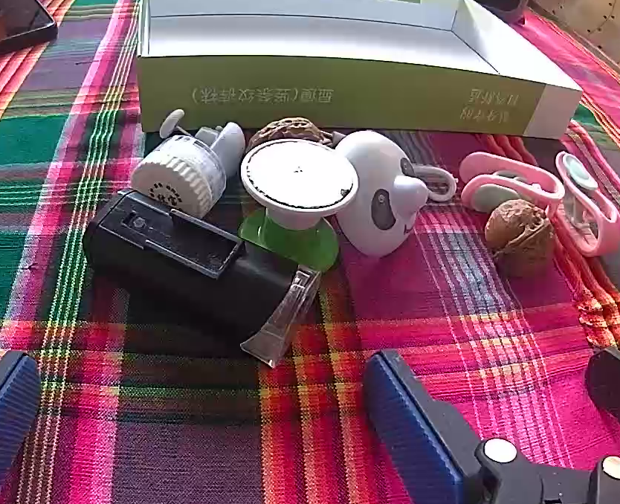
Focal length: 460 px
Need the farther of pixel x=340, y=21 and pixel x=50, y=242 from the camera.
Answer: pixel x=340, y=21
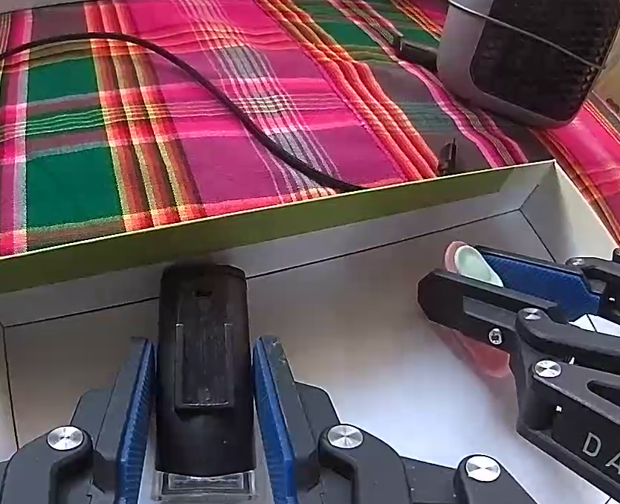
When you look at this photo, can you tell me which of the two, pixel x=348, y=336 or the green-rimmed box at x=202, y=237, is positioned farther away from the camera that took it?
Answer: pixel x=348, y=336
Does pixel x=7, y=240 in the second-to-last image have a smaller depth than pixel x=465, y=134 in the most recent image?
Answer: yes
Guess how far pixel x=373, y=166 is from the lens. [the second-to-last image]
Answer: 14.7 centimeters
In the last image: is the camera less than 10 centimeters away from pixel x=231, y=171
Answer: no
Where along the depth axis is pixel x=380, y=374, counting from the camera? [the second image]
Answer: 14.9 centimeters
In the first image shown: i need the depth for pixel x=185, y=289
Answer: 11.7 centimeters
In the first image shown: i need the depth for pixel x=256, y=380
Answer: 12.0 centimeters
